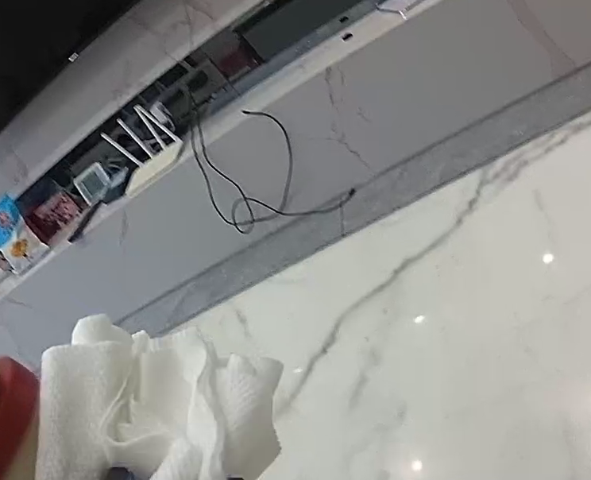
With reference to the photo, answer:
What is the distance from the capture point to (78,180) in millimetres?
1742

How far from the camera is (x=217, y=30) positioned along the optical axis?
4.984 ft

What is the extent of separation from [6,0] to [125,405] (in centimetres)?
159.9

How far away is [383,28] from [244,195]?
0.538 m

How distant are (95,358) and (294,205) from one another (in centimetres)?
138.2

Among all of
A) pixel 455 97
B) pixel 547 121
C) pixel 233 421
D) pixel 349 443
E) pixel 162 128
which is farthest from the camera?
pixel 162 128

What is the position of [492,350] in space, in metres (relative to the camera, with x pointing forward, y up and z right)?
(0.289, -0.052, 0.102)

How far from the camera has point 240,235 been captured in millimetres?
1547

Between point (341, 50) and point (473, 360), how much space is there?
1.172m

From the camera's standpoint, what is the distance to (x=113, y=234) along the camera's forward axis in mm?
1567

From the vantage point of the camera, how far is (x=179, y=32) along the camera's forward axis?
4.985ft

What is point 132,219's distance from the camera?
153.9cm

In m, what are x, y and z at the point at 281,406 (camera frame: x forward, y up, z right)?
(0.353, -0.100, -0.007)

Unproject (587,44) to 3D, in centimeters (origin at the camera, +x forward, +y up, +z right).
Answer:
(122.2, 47.3, 69.0)

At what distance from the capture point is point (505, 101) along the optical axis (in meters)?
1.319

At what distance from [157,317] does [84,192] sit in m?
0.481

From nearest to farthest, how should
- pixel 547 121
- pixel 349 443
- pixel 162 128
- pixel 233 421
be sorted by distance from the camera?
pixel 233 421 → pixel 349 443 → pixel 547 121 → pixel 162 128

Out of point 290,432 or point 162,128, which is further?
point 162,128

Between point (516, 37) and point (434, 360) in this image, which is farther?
point (516, 37)

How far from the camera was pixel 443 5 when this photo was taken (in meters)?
1.218

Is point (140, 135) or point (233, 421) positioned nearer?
point (233, 421)

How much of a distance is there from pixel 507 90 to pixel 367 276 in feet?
3.529

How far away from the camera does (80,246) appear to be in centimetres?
159.0
